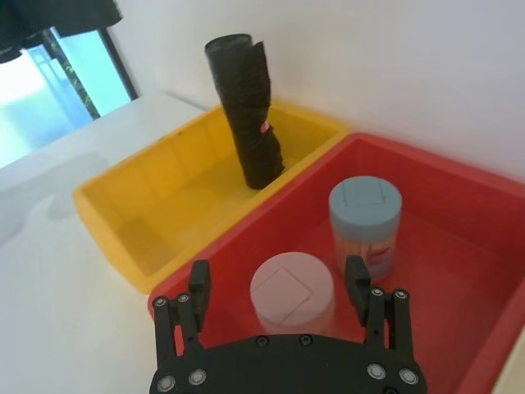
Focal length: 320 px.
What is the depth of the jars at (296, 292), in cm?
19.0
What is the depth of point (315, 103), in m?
0.350
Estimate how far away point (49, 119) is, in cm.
163.2
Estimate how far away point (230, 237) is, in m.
0.254
